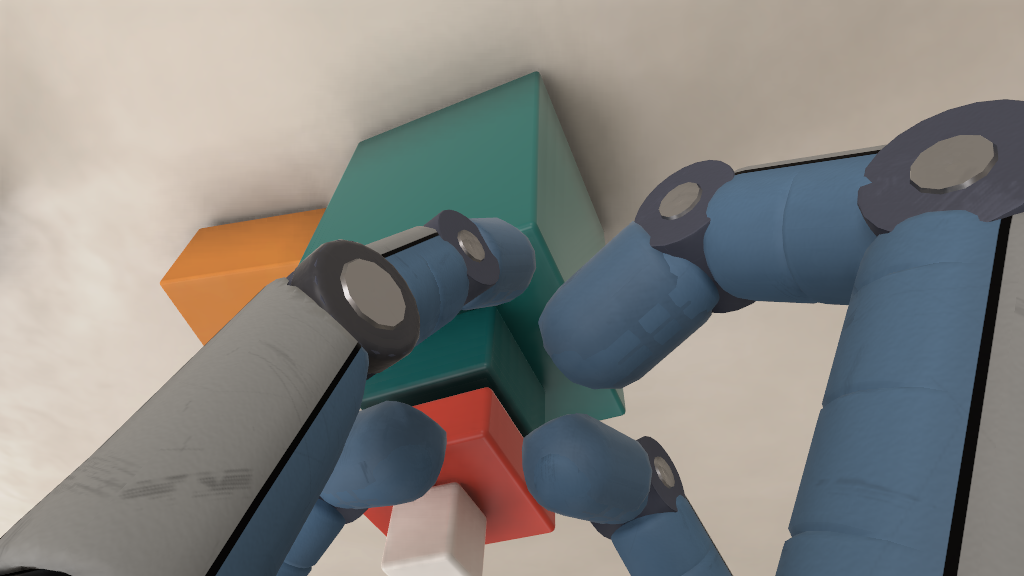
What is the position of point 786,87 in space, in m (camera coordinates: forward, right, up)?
(0.299, 0.129, 0.094)

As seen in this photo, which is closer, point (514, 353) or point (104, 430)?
point (514, 353)

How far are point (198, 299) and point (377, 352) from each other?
28.7cm

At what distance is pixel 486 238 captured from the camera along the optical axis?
0.392ft

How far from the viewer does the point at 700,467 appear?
1.609 ft

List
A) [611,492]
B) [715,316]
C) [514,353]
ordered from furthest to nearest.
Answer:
[715,316] → [514,353] → [611,492]

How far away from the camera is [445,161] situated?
10.29 inches

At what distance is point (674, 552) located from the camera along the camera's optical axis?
12.2 cm

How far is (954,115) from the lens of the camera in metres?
0.07

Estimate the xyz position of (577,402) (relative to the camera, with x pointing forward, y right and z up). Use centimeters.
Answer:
(25.1, 2.6, -4.5)

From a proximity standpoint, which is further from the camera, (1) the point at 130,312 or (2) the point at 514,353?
(1) the point at 130,312

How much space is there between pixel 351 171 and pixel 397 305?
0.23 metres

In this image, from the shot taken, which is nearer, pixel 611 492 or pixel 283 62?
pixel 611 492

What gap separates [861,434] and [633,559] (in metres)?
0.09

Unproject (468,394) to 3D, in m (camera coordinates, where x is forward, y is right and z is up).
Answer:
(0.186, -0.013, -0.031)

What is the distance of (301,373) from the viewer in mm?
65

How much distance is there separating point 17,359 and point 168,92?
26.3 centimetres

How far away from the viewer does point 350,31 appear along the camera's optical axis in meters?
0.29

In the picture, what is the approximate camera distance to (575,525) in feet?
1.81

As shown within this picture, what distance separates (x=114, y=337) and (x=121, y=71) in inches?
7.77

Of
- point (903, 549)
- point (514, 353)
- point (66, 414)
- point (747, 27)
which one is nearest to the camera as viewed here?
point (903, 549)

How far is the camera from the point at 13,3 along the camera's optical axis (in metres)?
0.29

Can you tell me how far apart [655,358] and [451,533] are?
10.6 cm
